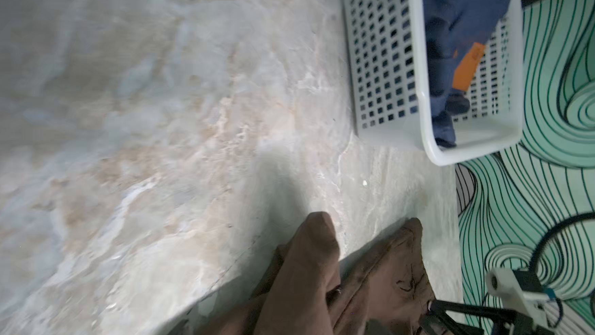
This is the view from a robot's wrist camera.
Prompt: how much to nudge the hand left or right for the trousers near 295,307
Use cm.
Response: 1.5 centimeters to the right

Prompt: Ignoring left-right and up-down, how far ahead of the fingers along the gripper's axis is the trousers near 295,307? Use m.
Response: 0.056 meters

